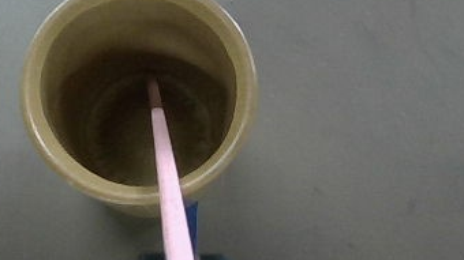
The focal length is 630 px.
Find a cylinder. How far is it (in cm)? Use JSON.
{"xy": [124, 31], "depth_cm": 25.6}
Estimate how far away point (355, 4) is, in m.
0.355
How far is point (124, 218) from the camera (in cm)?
33.1
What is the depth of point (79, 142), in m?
0.307
